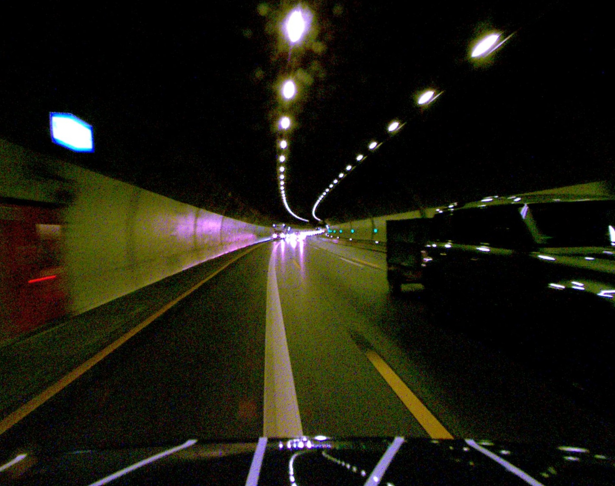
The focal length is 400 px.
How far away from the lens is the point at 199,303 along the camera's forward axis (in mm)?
9568

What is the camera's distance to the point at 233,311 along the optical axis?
8.59 meters

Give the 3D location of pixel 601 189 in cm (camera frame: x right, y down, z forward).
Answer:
(1092, -203, 1659)

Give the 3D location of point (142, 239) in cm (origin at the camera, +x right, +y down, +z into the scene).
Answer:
(-535, -11, 1235)

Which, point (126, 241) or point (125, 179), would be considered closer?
point (125, 179)

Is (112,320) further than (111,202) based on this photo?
No

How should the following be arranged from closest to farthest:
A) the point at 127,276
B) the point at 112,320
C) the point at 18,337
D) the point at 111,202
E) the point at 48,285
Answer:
the point at 18,337, the point at 48,285, the point at 112,320, the point at 111,202, the point at 127,276

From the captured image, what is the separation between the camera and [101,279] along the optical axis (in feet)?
29.9

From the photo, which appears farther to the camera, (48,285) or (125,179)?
(125,179)

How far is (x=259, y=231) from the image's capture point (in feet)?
233

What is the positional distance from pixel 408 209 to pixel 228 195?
59.9ft

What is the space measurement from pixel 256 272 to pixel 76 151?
1082cm

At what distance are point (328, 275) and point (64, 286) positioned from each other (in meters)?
10.3

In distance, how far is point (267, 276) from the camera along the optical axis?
15.9m

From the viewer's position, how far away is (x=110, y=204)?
956 cm

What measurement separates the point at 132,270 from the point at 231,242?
2496 centimetres

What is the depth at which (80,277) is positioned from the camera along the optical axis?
8086mm

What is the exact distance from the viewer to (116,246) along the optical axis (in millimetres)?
10194

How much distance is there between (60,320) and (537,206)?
2064cm

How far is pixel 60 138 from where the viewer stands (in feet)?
20.2

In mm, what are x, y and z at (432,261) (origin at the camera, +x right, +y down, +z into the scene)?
(1940, 289, 6717)

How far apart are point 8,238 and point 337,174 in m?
38.8

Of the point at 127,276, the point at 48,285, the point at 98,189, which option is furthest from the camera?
the point at 127,276
